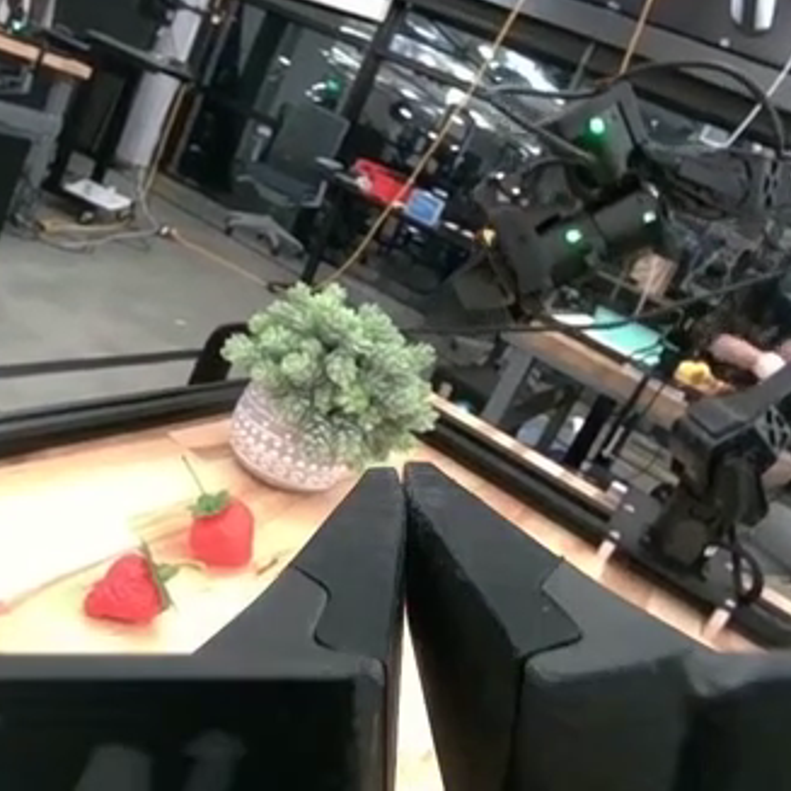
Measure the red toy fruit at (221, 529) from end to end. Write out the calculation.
True size ~ 4.2 cm
Edge pixels: (221, 492), (221, 567)
Apparent size = 567 - 492 = 75 px
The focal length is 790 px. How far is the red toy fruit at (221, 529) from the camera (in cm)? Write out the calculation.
Distance = focal length * true size / apparent size = 790 * 4.2 / 75 = 44.2 cm
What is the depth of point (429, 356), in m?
0.569
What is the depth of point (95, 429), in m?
0.515
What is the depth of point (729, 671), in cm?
3.5
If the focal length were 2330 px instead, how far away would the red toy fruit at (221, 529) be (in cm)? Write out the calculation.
Distance = focal length * true size / apparent size = 2330 * 4.2 / 75 = 130.5 cm
